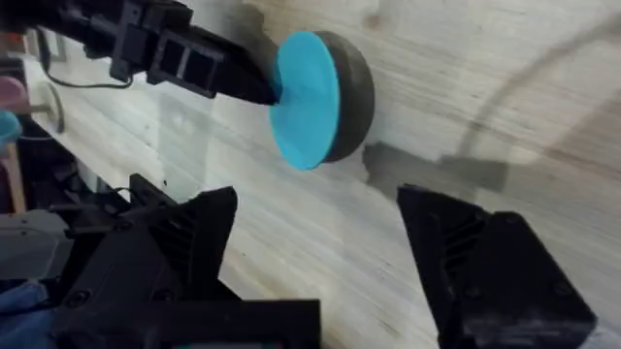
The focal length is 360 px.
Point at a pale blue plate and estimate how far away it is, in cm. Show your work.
Position in the image: (305, 115)
Opposite edges: (298, 169), (313, 33)
Size in the image = sqrt((313 - 298)^2 + (169 - 33)^2) = 137 px
Physical size ≈ 11.7 cm
Distance = focal length * physical size / size in the image = 360 * 11.7 / 137 = 30.7 cm
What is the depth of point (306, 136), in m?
0.318
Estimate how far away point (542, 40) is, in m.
0.210
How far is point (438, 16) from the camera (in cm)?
24.3
